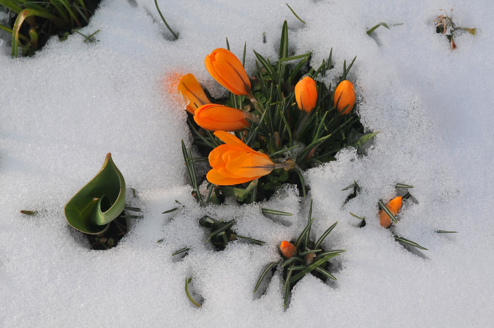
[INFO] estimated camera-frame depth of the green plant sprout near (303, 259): 31.2 centimetres
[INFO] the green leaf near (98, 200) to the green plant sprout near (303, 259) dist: 12.7 centimetres
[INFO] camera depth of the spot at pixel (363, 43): 33.5 centimetres
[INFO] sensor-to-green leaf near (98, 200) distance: 30.4 centimetres
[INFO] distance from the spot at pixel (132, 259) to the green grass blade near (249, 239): 7.1 centimetres
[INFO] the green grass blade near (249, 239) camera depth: 30.8 centimetres
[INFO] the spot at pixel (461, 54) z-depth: 33.9 centimetres
